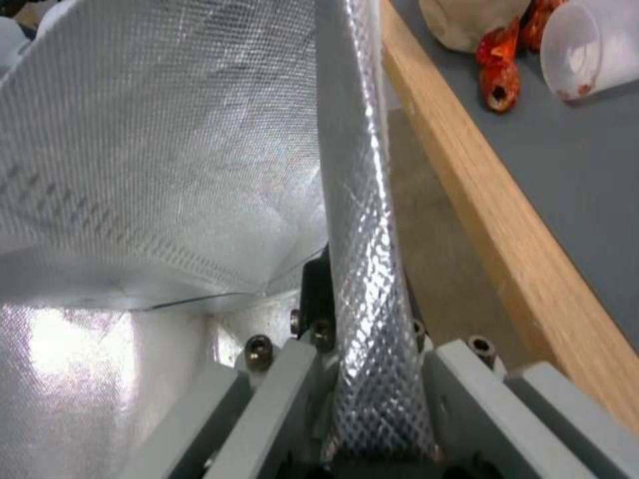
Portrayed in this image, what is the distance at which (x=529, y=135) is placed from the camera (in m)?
0.242

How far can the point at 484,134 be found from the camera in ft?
0.815

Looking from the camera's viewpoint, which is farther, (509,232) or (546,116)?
(546,116)

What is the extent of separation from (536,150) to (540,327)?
4.66 inches

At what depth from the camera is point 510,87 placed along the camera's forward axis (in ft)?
0.833

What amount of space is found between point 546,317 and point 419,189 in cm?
114.4

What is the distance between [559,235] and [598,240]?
0.020 meters

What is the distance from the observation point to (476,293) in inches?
40.13

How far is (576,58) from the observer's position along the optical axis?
241 mm

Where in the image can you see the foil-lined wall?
[362, 265]

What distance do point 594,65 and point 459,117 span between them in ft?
0.305

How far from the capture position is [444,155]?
0.243m

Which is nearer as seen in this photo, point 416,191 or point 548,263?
point 548,263

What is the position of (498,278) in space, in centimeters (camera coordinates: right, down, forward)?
(10.4, 1.6, 18.8)

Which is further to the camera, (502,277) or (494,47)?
(494,47)

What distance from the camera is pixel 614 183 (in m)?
0.209

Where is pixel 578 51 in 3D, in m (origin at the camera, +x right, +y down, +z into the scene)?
(0.195, -0.108, 0.240)

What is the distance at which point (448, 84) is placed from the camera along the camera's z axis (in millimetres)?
292
